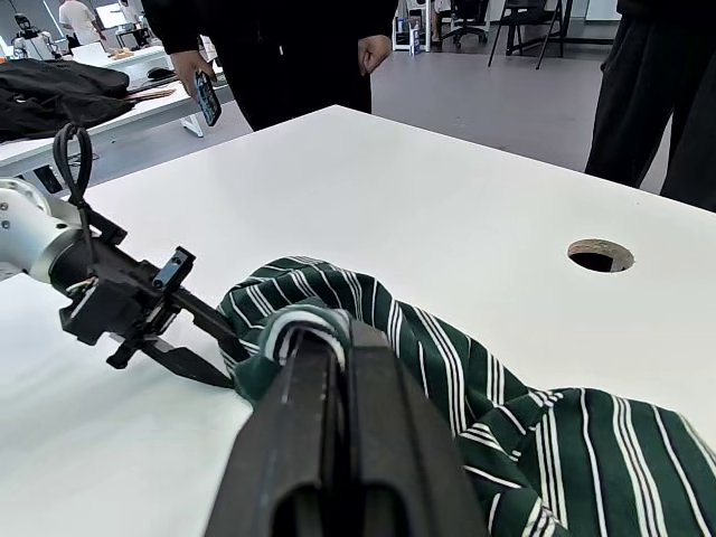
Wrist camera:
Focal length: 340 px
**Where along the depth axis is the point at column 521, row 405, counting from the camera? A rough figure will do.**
about 20cm

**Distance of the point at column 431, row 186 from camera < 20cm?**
no

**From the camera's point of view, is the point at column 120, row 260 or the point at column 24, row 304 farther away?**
the point at column 24, row 304

